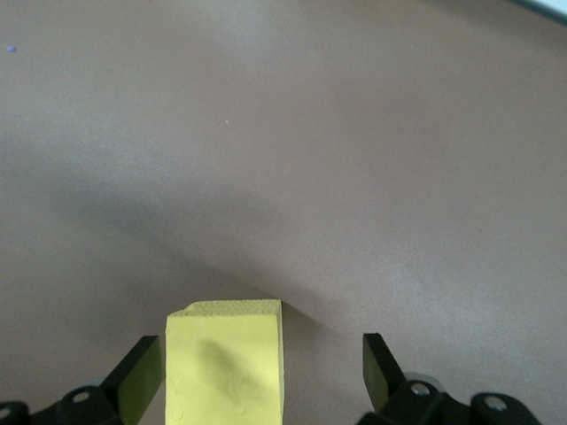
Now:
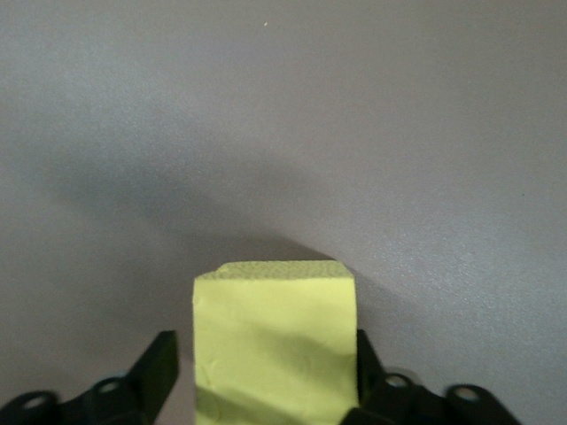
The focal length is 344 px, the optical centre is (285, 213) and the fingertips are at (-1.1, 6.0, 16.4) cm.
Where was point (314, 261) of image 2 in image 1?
[261, 300]
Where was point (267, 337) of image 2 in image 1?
[216, 359]
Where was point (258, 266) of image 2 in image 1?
[217, 304]
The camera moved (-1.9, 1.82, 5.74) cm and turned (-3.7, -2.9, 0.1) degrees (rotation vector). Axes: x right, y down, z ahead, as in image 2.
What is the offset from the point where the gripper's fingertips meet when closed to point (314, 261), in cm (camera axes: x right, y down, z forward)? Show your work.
Match in image 1: (261, 300)
Lens distortion: small
With the camera's turn undone = (261, 300) rotated by (3.7, 2.9, -0.1) degrees = (279, 277)
Disparity in x = 279 - 314 = -35 px
Pixels from centre = 279 - 285 = -6 px
Depth = (focal length * move right - pixels from centre * move ahead) / disparity = (344 * (-1.9) - (-6) * 5.74) / (-35) = (-653.6 - (-34.44)) / (-35) = -619.16 / (-35) = 17.7 cm
Right of the camera = (x - centre x) * depth / focal length = (314 - 285) * 17.7 / 344 = 1.5 cm
Down from the camera = (y - centre y) * depth / focal length = (261 - 213) * 17.7 / 344 = 2.5 cm
Offset = (right, down, depth) - fingertips = (1.5, 2.5, 17.7) - (-1.1, 6.0, 16.4) = (2.6, -3.5, 1.3) cm
If I closed now, would that point be between the fingertips? no
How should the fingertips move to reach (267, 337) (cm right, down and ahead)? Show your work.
Match in image 1: (216, 359)
Lens distortion: small
With the camera's turn undone = (216, 359) rotated by (3.7, 2.9, -0.1) degrees = (236, 332)
Disparity in x = 236 - 267 = -31 px
Pixels from centre = 236 - 285 = -49 px
Depth = (focal length * move right - pixels from centre * move ahead) / disparity = (344 * (-1.9) - (-49) * 5.74) / (-31) = (-653.6 - (-281.26)) / (-31) = -372.34 / (-31) = 12.0 cm
Right of the camera = (x - centre x) * depth / focal length = (267 - 285) * 12.0 / 344 = -0.6 cm
Down from the camera = (y - centre y) * depth / focal length = (337 - 213) * 12.0 / 344 = 4.3 cm
Offset = (right, down, depth) - fingertips = (-0.6, 4.3, 12.0) - (-1.1, 6.0, 16.4) = (0.5, -1.7, -4.4) cm
If I closed now, would that point be between the fingertips? no
